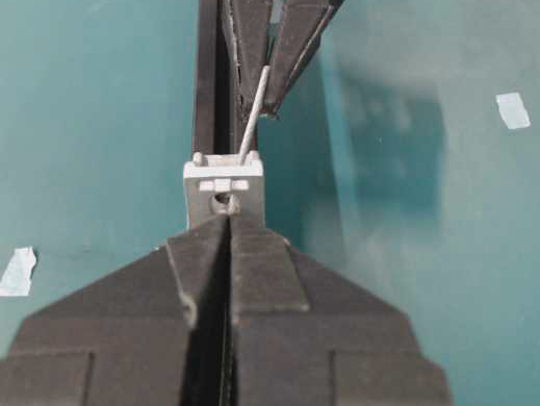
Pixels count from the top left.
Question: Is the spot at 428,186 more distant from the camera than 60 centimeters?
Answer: No.

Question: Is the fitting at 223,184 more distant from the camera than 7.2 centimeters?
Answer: Yes.

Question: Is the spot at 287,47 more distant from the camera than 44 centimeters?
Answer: No.

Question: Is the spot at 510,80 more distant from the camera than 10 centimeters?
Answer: Yes.

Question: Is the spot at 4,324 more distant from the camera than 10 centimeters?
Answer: Yes.

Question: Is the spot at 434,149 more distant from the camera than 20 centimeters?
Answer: Yes.

